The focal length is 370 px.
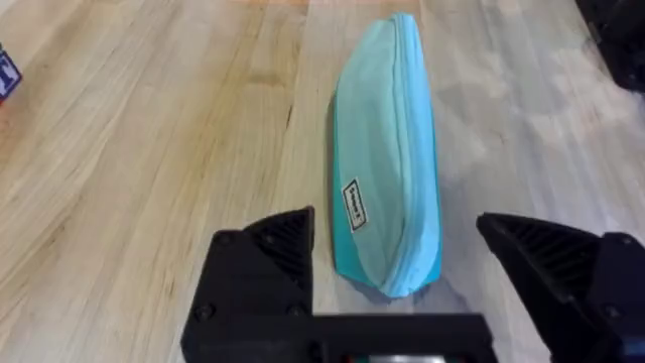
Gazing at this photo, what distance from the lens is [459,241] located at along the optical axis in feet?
0.968

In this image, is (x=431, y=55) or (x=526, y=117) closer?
(x=526, y=117)

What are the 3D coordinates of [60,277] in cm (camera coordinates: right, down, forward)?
(-16.9, 6.0, 24.0)

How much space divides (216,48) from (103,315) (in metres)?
0.256

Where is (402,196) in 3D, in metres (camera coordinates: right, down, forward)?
(0.048, 0.006, 0.211)

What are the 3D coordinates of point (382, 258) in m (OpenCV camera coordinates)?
(0.037, 0.044, 0.219)

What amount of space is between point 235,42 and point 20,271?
264 mm

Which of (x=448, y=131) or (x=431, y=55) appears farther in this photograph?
(x=431, y=55)

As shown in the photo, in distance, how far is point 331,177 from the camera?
0.307 metres

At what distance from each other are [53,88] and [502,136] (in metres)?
0.409

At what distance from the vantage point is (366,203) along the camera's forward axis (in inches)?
9.42

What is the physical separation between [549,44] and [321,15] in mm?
281

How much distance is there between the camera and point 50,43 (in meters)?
0.336

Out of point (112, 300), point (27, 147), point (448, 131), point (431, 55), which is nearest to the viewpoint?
point (112, 300)

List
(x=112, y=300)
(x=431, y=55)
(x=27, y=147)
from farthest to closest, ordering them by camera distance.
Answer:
(x=431, y=55) > (x=27, y=147) > (x=112, y=300)

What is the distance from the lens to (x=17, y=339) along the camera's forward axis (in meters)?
0.220

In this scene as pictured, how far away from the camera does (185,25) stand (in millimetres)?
374

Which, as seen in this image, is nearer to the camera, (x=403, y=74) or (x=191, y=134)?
(x=403, y=74)

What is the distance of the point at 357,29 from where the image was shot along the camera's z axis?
41.0cm

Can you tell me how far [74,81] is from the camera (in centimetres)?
31.9

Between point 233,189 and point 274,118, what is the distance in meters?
0.080

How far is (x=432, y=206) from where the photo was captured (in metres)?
0.200

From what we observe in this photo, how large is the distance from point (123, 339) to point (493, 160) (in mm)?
329
